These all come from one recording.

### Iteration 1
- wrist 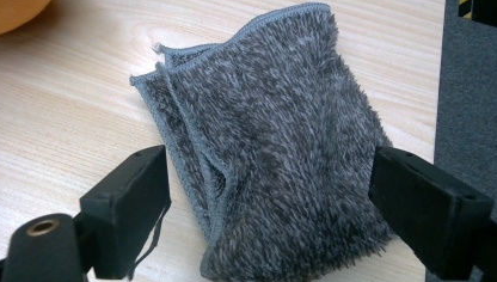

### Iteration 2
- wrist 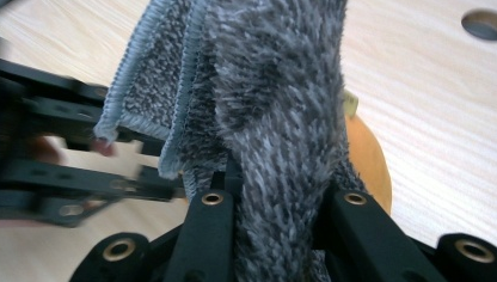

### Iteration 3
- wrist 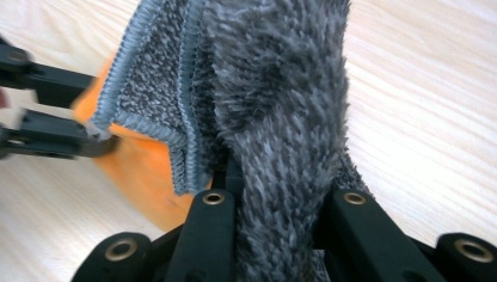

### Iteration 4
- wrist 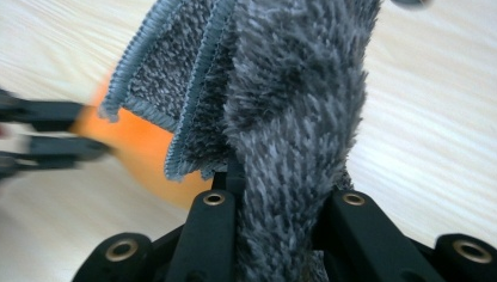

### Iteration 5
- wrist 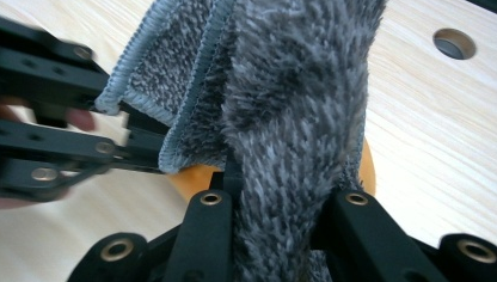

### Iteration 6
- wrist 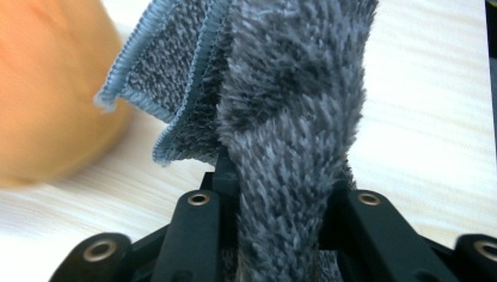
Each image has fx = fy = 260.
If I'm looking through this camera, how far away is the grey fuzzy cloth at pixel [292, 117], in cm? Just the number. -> 7.0
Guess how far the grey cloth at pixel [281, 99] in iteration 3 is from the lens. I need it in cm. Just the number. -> 7.0
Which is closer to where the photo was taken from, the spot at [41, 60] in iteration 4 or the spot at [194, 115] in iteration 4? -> spot at [194, 115] in iteration 4
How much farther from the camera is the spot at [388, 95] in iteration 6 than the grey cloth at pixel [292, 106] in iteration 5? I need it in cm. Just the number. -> 15.5
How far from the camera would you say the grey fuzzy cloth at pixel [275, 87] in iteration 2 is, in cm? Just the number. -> 7.0
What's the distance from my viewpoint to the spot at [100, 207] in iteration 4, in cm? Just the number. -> 20.8
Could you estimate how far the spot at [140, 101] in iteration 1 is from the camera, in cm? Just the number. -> 17.3
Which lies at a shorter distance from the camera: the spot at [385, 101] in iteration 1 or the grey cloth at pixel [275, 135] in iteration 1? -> grey cloth at pixel [275, 135] in iteration 1
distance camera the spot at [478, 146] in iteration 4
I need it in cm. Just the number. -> 21.7
